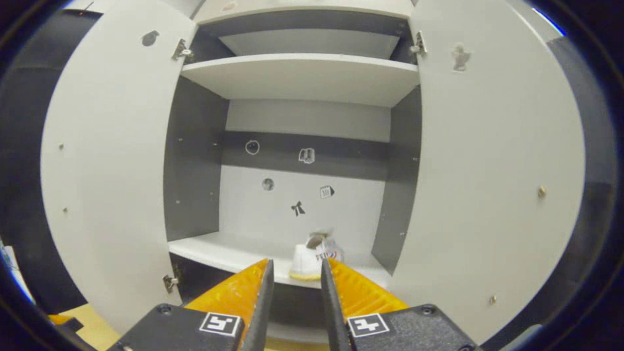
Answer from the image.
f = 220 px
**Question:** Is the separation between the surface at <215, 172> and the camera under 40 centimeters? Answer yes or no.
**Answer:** no

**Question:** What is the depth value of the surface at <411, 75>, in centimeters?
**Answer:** 31.6

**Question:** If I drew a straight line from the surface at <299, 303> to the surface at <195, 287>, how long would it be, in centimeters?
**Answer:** 29.9

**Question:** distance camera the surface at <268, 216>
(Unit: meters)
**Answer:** 0.612

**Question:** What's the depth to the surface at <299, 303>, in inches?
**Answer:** 19.1

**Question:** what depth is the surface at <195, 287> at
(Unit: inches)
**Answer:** 17.8

